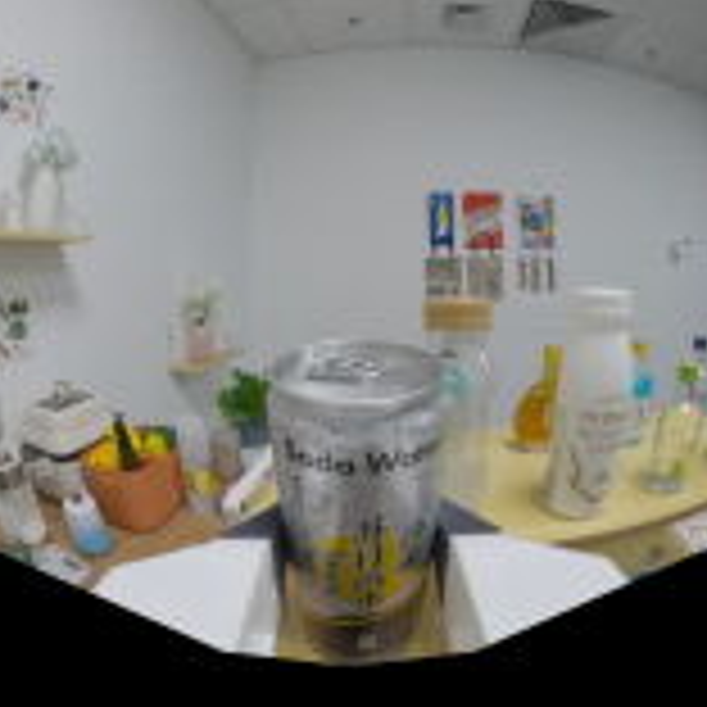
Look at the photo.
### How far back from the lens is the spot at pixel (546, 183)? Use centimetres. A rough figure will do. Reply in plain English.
From the viewpoint of this photo, the spot at pixel (546, 183) is 176cm away.

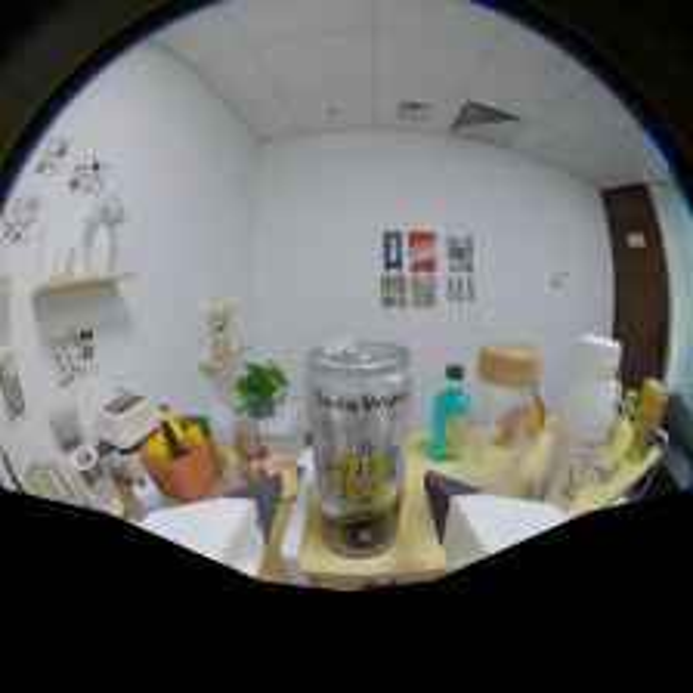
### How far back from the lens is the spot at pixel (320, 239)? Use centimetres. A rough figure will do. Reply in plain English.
From the viewpoint of this photo, the spot at pixel (320, 239) is 183cm away.

